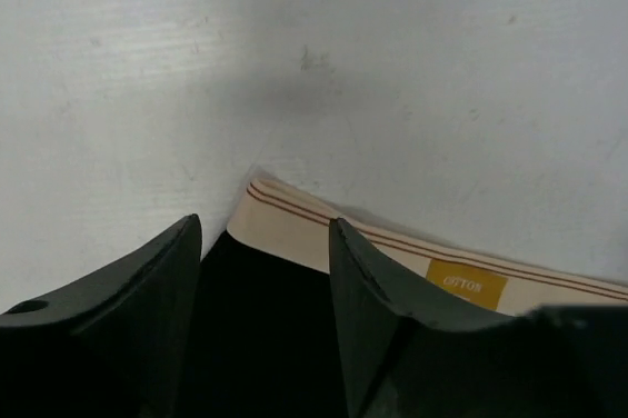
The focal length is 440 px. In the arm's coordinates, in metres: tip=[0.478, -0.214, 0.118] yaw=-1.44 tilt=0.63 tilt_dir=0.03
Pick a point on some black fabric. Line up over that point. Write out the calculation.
Black fabric: at (262, 362)
Going straight down, the gripper lands at: (261, 158)
Gap right in the picture ~ 0.001 m
Gap up in the picture ~ -0.139 m
Picture right, in the arm's axes = (cos(yaw), sin(yaw)) = (cos(-1.44), sin(-1.44)) = (0.130, -0.991)
Picture up, in the arm's axes = (-sin(yaw), cos(yaw)) = (0.991, 0.130)
Move = gap right * picture right + gap up * picture up = 0.001 * (0.130, -0.991) + (-0.139) * (0.991, 0.130) = (-0.138, -0.019) m
New position = tip + move = (0.478, -0.214) + (-0.138, -0.019) = (0.340, -0.233) m
Distance to move = sqrt((-0.138)**2 + (-0.019)**2) = 0.139 m
Lined up before moving (within 0.02 m)? 0.139 >= 0.02, so no
